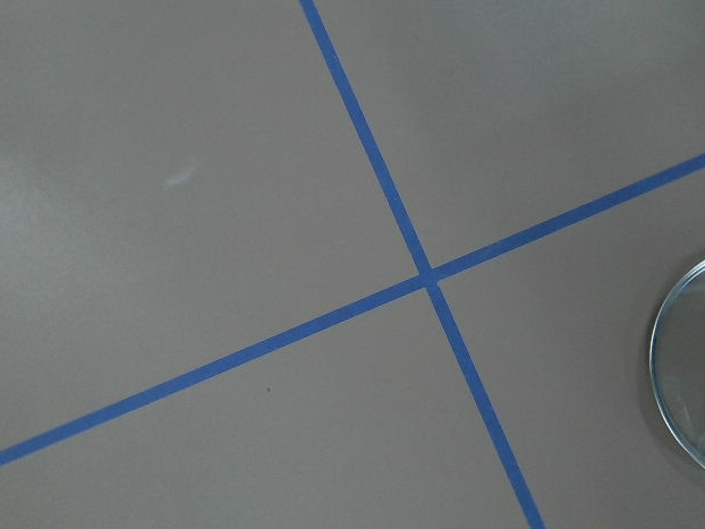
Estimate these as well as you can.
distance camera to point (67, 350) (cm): 38.8
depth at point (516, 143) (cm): 39.7
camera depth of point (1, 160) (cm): 40.2
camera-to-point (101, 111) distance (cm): 40.5
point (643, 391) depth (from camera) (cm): 37.8
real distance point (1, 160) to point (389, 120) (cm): 29.8
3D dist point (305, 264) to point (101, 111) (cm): 19.7
